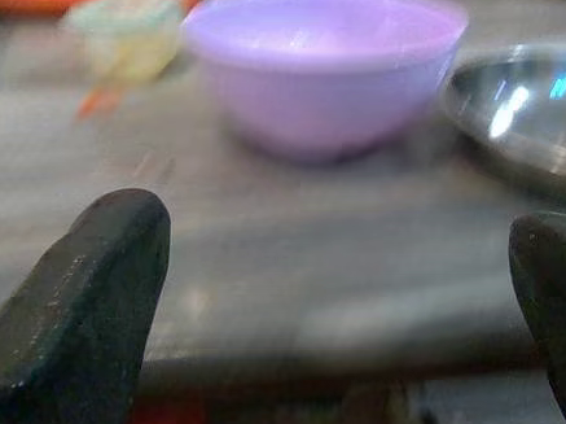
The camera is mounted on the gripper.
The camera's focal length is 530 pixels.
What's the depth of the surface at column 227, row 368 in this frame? 7 inches from the camera.
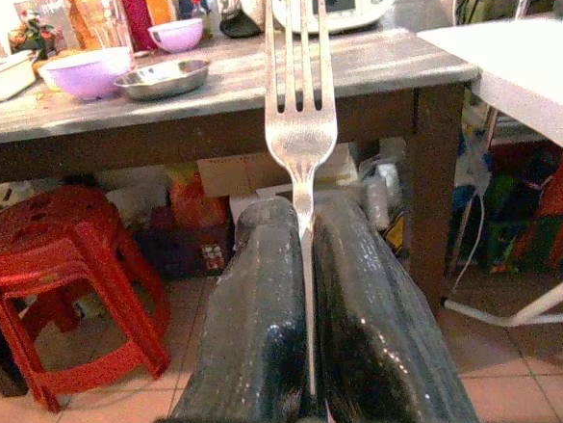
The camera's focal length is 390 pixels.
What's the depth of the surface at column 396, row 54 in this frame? 24 inches from the camera.
